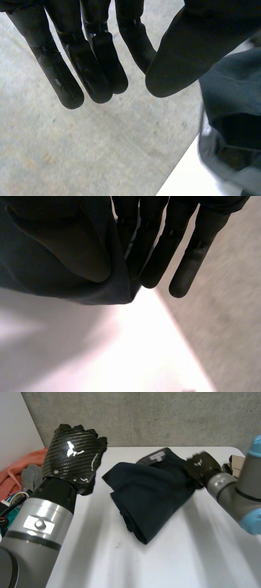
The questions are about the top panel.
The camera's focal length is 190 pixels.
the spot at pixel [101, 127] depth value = 0.74 m.
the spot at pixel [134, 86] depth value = 0.81 m.
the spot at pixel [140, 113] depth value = 0.79 m.
